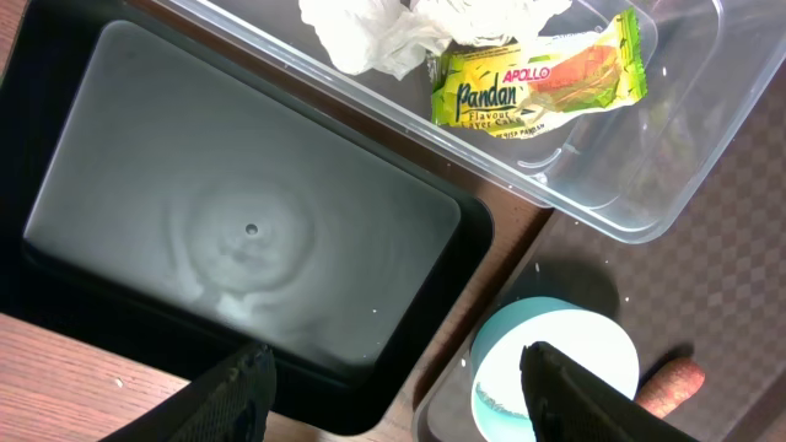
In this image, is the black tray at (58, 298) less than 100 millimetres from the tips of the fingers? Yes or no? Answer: no
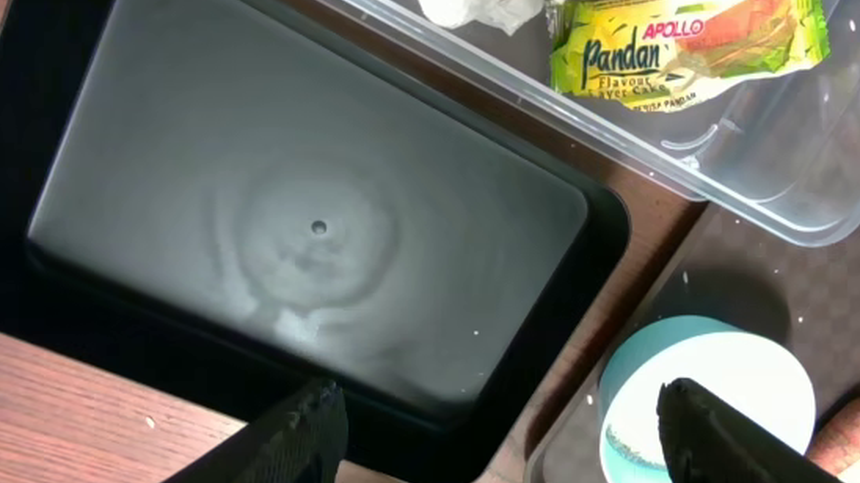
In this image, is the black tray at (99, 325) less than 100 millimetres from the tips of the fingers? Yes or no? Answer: no
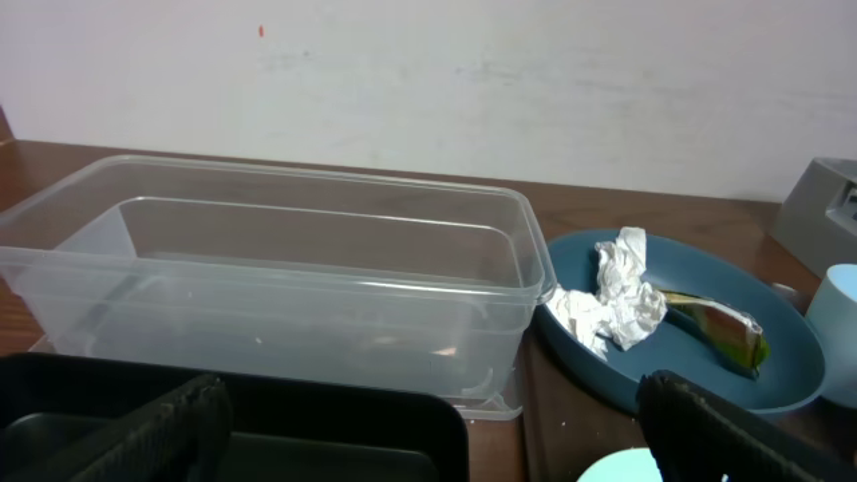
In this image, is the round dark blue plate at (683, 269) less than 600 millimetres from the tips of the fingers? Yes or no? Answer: yes
